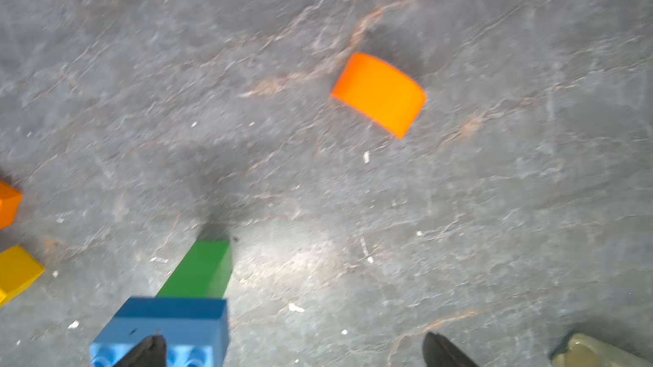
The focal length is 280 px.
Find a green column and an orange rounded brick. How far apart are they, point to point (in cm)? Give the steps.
Green column: pixel (201, 275), depth ≈ 20.5 cm
Orange rounded brick: pixel (373, 87), depth ≈ 18.9 cm
Offset across the image ≈ 17.1 cm
Depth offset = 20.5 − 18.9 = 1.6 cm
Total distance = √(offset across the image² + depth offset²) = √(17.1² + 1.6²) = 17.2 cm
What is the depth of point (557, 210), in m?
0.25
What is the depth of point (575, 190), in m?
0.24
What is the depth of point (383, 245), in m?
0.26
